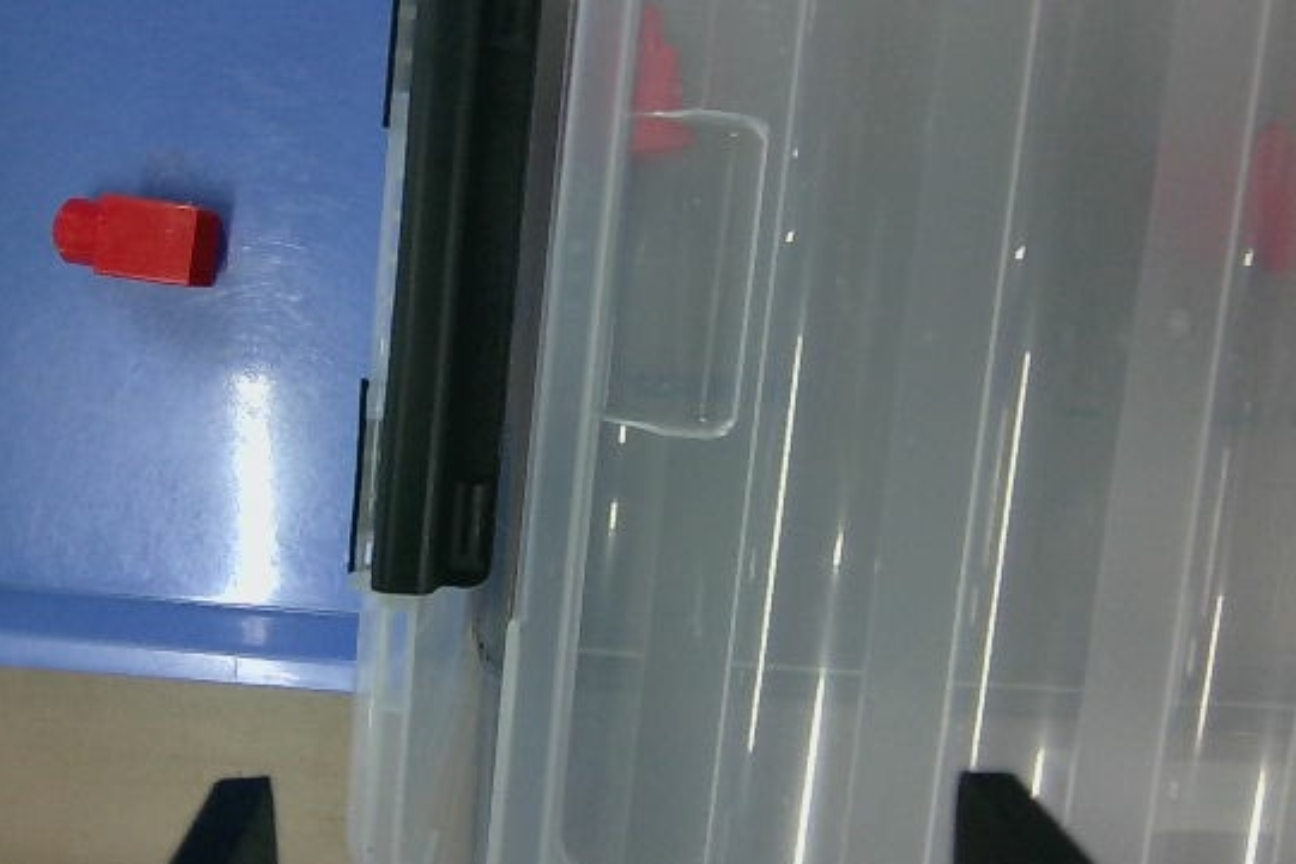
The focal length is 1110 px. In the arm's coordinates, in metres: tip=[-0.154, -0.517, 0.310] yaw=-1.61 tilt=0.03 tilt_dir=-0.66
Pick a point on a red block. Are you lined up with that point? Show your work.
Red block: pixel (128, 238)
Going straight down, the gripper lands at: (550, 466)
Error right in the image: about -0.164 m
Error up in the image: about 0.095 m
Image right, in the arm's axes = (cos(yaw), sin(yaw)) = (cos(-1.61), sin(-1.61)) = (-0.039, -0.999)
Image up, in the arm's axes = (-sin(yaw), cos(yaw)) = (0.999, -0.039)
Move = error right * image right + error up * image up = -0.164 * (-0.039, -0.999) + 0.095 * (0.999, -0.039) = (0.101, 0.160) m
New position = tip + move = (-0.154, -0.517) + (0.101, 0.160) = (-0.053, -0.357) m
Distance to move = sqrt(0.101^2 + 0.160^2) = 0.189 m
Lined up (within 0.02 m)? 0.189 >= 0.02, so no
